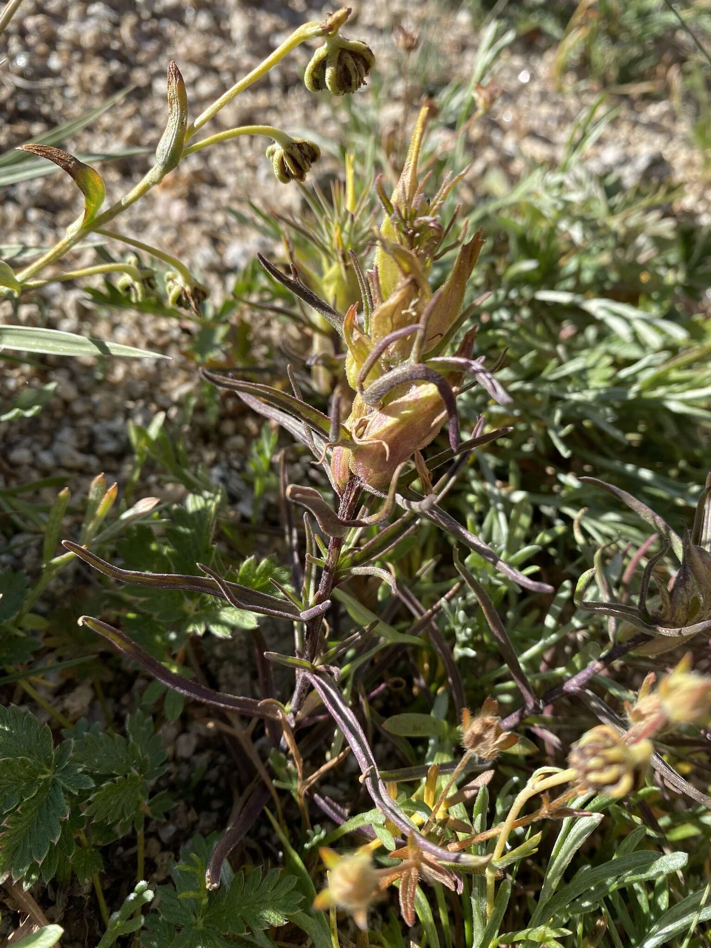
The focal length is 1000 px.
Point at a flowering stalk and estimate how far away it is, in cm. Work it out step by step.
Position in the image: (175, 152)
Opposite edges: (5, 281), (349, 10)
Apparent span = sqrt((349 - 5)^2 + (281 - 10)^2) = 438 px
Real span: about 5.5 cm
Distance = focal length * real span / apparent span = 1000 * 5.5 / 438 = 12.6 cm
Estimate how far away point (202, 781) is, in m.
0.15
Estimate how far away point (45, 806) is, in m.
0.12
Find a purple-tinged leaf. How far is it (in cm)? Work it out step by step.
Position in the image: (192, 585)
Opposite edges: (62, 543), (306, 619)
Apparent span = sqrt((306 - 62)^2 + (619 - 543)^2) = 256 px
Real span: about 3.1 cm
Distance = focal length * real span / apparent span = 1000 * 3.1 / 256 = 12.1 cm
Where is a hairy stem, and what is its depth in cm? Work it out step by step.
Position in the image: (325, 589)
Opposite edges: (291, 717), (353, 474)
Apparent span = sqrt((353 - 291)^2 + (717 - 474)^2) = 251 px
Real span: about 3.0 cm
Distance = focal length * real span / apparent span = 1000 * 3.0 / 251 = 12.0 cm
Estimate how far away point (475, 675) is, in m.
0.16
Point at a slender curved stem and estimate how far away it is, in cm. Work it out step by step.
Position in the image: (511, 820)
Opposite edges: (486, 917), (560, 771)
Apparent span = sqrt((560 - 486)^2 + (917 - 771)^2) = 164 px
Real span: about 1.9 cm
Distance = focal length * real span / apparent span = 1000 * 1.9 / 164 = 11.6 cm
